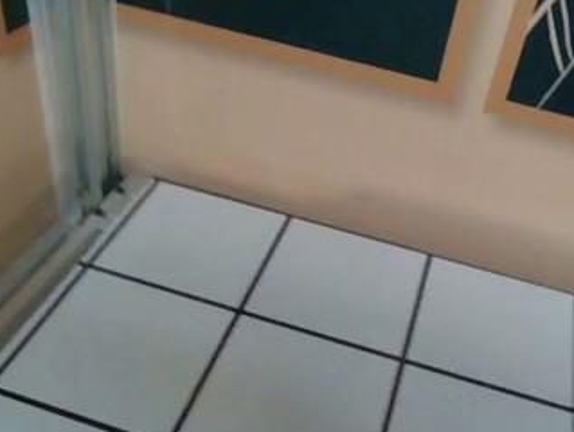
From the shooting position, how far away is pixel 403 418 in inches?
14.55

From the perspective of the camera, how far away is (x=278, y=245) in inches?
18.48

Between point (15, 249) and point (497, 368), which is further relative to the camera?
point (15, 249)

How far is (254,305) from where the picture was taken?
0.425 metres

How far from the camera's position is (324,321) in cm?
41.9

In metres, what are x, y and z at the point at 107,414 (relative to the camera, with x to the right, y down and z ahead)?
(-0.090, 0.100, 0.355)

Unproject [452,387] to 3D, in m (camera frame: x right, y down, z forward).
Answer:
(0.092, 0.095, 0.388)

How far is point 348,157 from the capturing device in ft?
1.558

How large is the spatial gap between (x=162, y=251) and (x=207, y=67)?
124 mm

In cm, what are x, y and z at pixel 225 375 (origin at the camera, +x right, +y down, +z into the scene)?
(-3.3, 8.6, 38.1)

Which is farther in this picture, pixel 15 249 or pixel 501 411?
pixel 15 249

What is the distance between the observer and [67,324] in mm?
400

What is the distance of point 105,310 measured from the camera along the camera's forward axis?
41.1 centimetres

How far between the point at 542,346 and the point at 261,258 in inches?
7.14

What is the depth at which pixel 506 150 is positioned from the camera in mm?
435

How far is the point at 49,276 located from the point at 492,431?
272mm

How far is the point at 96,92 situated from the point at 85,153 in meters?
0.046

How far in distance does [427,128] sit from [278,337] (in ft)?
0.525

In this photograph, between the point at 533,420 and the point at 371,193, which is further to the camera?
the point at 371,193

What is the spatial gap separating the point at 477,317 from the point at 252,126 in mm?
194

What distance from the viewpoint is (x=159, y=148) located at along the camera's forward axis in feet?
1.713
